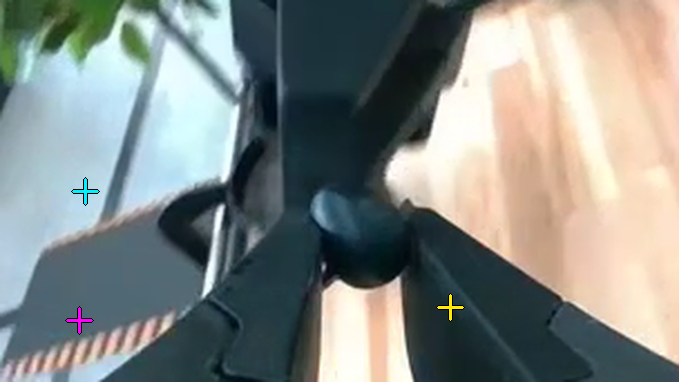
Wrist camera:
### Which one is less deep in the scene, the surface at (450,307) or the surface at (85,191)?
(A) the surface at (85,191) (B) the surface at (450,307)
B

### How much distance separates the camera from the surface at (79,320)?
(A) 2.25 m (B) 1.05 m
A

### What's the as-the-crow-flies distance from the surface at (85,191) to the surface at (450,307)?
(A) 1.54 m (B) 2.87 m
B

